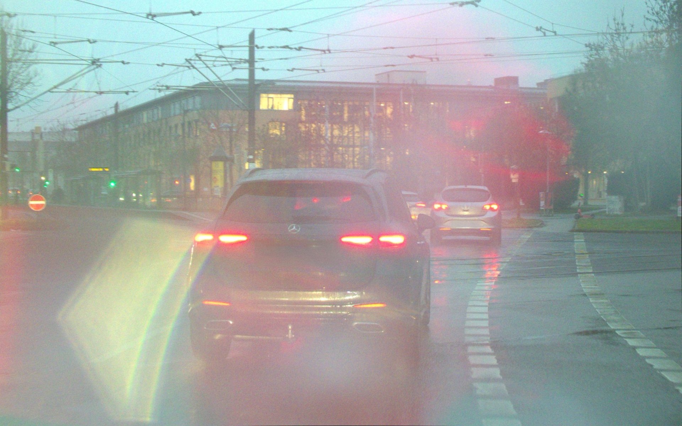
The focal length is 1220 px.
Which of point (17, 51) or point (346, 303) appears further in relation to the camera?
point (17, 51)

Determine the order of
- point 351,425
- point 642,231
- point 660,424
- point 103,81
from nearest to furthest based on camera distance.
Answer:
point 660,424, point 351,425, point 642,231, point 103,81

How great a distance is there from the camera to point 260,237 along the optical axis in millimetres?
8845

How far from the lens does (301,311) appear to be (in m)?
8.83

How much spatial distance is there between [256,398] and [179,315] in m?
0.82

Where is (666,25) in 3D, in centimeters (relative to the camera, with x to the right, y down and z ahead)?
(1239, -688, 4595)

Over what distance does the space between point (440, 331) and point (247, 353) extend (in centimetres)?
141

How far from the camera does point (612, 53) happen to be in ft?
146

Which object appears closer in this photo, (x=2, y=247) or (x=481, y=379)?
(x=481, y=379)

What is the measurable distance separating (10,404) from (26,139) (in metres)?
38.1

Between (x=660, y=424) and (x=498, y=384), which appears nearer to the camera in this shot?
(x=660, y=424)

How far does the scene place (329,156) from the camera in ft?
29.2

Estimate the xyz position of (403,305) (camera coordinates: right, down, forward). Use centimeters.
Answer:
(46, 69, 875)

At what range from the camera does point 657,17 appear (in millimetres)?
45469

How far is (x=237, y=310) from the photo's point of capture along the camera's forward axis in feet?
29.1

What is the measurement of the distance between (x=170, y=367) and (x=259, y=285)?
0.87 meters

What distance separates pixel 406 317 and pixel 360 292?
1.24ft

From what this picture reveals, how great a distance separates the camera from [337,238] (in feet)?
28.8

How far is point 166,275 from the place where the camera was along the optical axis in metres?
8.87

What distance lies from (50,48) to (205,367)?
37756mm

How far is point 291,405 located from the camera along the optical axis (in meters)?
8.67

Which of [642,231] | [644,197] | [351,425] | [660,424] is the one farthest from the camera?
[644,197]

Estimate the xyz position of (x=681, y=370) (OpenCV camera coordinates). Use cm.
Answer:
(284, 133, 1007)
